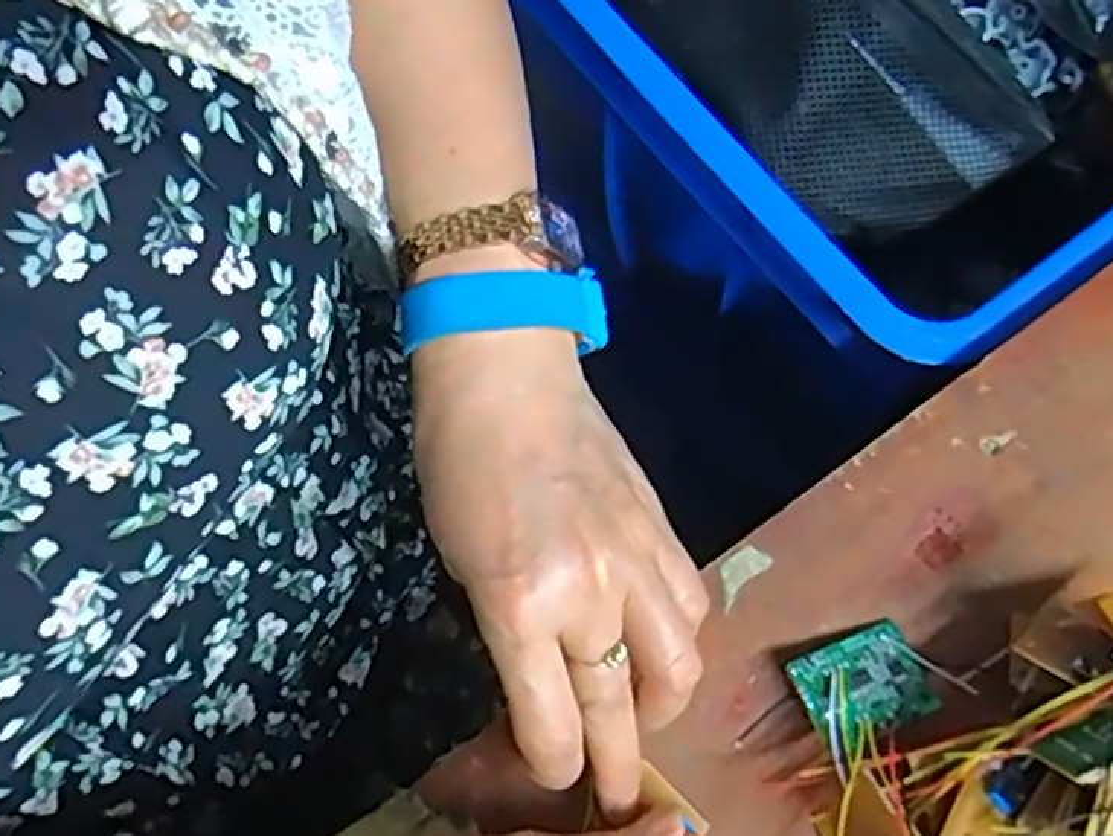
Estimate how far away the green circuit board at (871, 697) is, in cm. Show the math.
Edge pixels: (808, 717), (920, 658)
Physical size ≈ 4.2 cm
Size in the image = √((920 − 808)² + (717 − 658)²) = 127 px
Focal length ≈ 900 px
Distance from the camera = focal length × physical size / size in the image = 900 × 4.2 / 127 = 29.8 cm
